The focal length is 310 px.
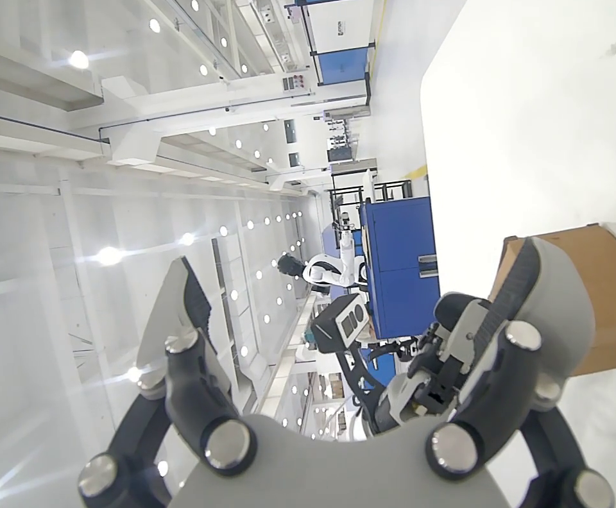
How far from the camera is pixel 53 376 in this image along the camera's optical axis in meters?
3.13

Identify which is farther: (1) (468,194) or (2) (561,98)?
(1) (468,194)

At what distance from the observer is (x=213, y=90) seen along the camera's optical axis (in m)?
3.96

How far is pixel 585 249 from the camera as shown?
209 mm

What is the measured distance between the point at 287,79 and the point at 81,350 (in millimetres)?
4071

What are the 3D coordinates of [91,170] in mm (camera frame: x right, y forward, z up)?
(-2630, 3769, 1014)

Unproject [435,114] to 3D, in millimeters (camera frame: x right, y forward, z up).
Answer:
(257, 584, 280)

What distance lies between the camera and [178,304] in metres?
0.10

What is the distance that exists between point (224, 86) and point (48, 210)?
2.50m

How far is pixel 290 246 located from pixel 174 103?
349.1cm

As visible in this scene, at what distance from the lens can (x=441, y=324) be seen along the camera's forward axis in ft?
0.85

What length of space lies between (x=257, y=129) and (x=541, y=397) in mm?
6460

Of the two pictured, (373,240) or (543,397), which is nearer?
(543,397)

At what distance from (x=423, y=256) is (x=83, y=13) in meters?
4.36

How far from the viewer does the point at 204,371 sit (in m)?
0.08

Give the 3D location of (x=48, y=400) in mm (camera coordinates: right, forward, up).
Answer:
(-2540, 3065, -1437)

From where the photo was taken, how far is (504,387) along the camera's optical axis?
0.07 m

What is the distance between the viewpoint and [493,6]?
32.8 centimetres

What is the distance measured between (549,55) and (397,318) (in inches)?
46.91

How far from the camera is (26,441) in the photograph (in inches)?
111.53

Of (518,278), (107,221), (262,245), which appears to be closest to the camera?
(518,278)

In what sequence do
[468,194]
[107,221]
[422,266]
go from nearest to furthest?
1. [468,194]
2. [422,266]
3. [107,221]
